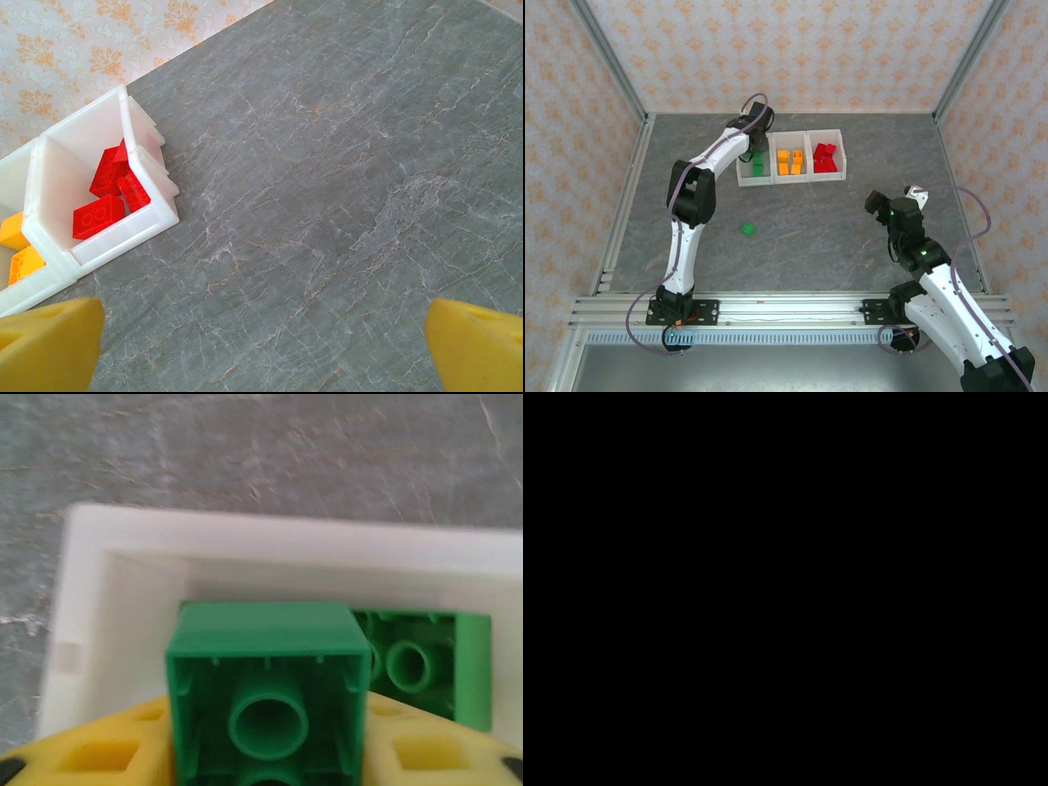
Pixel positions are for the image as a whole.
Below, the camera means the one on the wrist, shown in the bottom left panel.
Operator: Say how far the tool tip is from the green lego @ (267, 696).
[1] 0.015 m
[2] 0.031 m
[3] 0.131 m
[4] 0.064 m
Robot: 2
